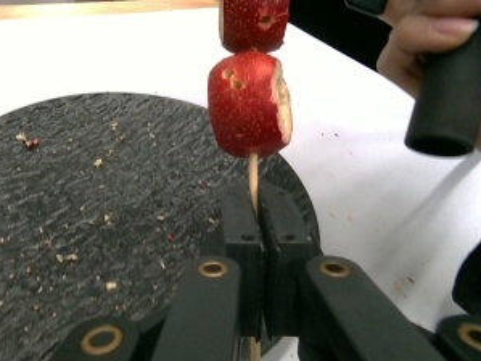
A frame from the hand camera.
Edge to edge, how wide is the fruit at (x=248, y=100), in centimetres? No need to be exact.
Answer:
2cm.
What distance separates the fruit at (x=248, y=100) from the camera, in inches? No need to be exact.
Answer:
3in.
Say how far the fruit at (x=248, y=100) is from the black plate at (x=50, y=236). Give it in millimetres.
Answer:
137mm.
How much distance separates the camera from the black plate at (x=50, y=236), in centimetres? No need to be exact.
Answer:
18cm.
